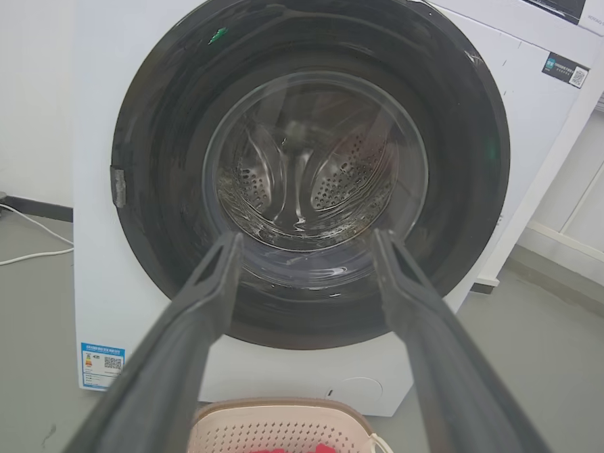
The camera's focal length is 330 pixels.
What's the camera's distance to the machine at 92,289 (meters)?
Its depth is about 0.497 meters.
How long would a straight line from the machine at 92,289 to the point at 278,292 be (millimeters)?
Close to 274 millimeters.
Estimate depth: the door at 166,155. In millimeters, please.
396 millimeters from the camera.
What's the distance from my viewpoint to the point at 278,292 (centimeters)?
About 50.7 centimeters from the camera.
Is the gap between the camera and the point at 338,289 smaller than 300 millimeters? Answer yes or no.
no
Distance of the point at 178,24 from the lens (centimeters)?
I'd say 33.3 centimeters.
